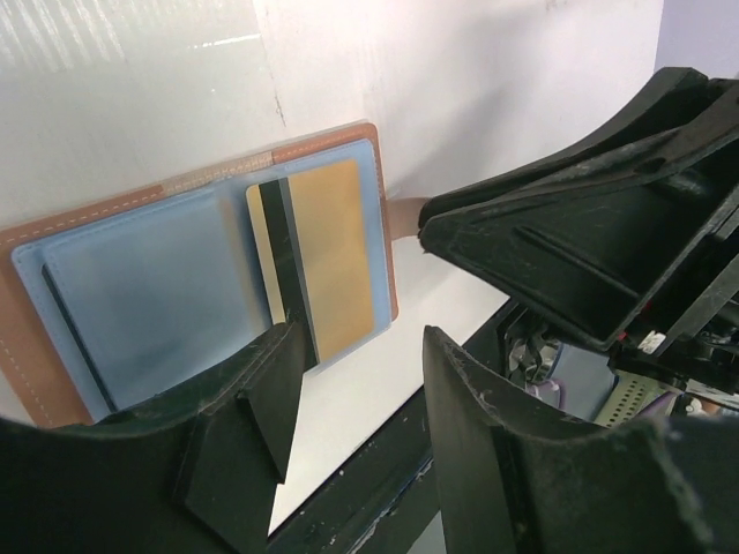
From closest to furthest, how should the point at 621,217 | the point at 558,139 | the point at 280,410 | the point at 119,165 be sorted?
1. the point at 280,410
2. the point at 119,165
3. the point at 621,217
4. the point at 558,139

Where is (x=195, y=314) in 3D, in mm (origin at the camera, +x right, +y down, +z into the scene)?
(-63, 12, 160)

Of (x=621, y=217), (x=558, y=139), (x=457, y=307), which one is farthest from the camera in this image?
(x=558, y=139)

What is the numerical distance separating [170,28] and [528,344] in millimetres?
362

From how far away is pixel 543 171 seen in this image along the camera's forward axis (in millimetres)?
185

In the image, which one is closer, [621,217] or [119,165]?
[119,165]

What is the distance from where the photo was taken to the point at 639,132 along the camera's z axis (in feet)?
0.586

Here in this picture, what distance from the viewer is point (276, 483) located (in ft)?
0.373

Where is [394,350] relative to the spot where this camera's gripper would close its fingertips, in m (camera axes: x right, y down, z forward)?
(0.016, 0.024, 0.117)

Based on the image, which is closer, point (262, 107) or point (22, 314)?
point (22, 314)

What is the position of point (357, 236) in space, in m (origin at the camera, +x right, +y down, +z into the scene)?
(-0.008, -0.021, 0.210)

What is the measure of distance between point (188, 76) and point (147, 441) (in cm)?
13.1

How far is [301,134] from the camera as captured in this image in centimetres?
18.2

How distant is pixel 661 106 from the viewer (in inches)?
6.90

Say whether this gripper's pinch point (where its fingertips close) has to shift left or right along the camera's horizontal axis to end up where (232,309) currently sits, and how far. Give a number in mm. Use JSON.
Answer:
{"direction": "left", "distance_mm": 49}

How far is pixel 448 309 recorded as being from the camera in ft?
0.988

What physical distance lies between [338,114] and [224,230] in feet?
0.240

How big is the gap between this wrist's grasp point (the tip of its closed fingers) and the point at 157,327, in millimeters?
68

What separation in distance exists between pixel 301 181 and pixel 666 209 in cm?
13.5

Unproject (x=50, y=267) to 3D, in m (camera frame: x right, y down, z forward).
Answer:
(-0.090, -0.004, 0.124)

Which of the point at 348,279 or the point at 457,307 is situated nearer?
the point at 348,279

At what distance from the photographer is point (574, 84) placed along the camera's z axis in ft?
1.185

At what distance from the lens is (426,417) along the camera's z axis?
12.46 inches

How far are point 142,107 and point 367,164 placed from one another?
9.5 cm

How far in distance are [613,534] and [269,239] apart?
0.157 m

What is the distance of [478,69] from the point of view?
259mm

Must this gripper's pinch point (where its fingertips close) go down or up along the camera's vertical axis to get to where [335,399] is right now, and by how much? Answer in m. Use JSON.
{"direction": "down", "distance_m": 0.046}
